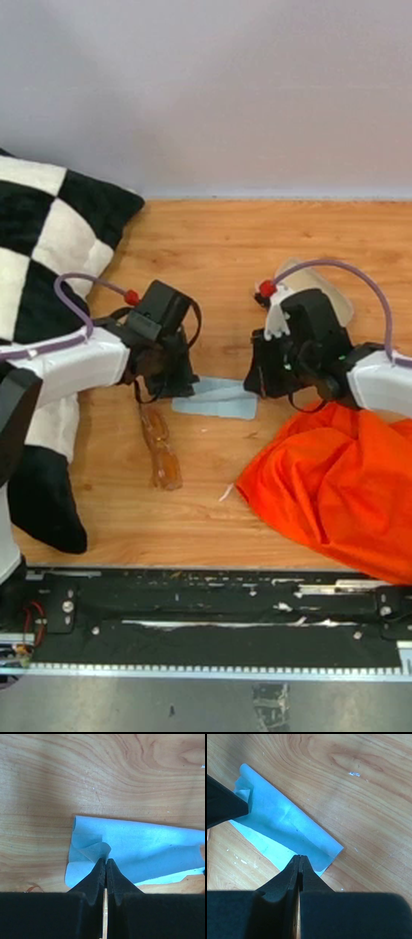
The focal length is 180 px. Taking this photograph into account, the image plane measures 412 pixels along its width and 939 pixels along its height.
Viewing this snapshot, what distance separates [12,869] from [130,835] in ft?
0.31

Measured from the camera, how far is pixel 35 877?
144mm

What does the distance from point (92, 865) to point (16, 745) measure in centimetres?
10.0

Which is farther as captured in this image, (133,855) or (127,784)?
(133,855)

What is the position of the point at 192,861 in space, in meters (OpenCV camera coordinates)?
(0.089, 0.024, 0.180)

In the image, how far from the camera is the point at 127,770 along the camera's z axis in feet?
0.43

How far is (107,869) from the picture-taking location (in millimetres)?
115

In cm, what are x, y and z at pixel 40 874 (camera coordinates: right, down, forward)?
(-4.8, 3.0, 14.4)

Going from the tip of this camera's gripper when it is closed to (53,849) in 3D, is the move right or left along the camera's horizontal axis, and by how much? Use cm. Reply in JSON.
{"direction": "left", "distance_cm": 4.0}

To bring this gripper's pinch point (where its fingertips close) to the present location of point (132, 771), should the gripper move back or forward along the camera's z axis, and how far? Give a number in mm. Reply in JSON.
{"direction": "back", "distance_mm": 18}

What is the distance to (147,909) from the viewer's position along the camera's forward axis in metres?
0.03

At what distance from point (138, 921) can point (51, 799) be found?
0.11 metres

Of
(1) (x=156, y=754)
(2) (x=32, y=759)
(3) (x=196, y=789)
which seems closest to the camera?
(2) (x=32, y=759)

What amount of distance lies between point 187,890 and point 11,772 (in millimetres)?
217

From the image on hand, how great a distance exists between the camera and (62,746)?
11.1cm

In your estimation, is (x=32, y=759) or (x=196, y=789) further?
(x=196, y=789)

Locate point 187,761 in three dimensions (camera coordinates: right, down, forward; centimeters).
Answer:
(6.6, -5.9, 14.1)

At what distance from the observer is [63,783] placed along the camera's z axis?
0.12 meters

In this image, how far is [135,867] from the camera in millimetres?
169

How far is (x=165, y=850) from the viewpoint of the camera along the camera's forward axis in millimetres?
172

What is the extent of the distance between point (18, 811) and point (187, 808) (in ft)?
0.45

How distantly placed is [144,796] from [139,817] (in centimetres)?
1.7

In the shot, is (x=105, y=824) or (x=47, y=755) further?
(x=105, y=824)

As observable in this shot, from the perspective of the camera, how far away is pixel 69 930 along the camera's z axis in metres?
0.03

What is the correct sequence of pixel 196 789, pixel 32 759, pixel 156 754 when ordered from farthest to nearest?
pixel 196 789 → pixel 156 754 → pixel 32 759

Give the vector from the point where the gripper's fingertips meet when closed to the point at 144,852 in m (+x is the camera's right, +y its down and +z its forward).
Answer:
(0.034, -0.005, 0.017)

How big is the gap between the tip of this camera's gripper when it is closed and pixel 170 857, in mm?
66
